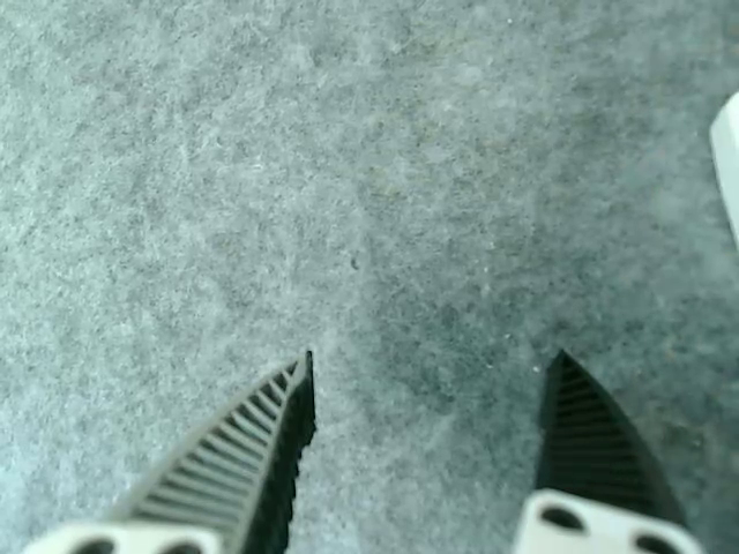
Give the depth of the spot at pixel (722, 40) relative to the camera. Use cm.
About 13.4 centimetres
Find the depth of the spot at pixel (656, 514). Use cm.
About 7.7 centimetres
Estimate how far from the lens the spot at pixel (346, 481) is. Use cm.
About 15.0 centimetres
How far apart, point to point, are the spot at pixel (346, 481) and the spot at pixel (271, 305) in cm?
About 5.9 centimetres
Compute the depth of the spot at pixel (281, 99) in camera coordinates. Use cm.
About 18.0 centimetres
Range to the spot at pixel (628, 102) in cm?
About 14.0 centimetres
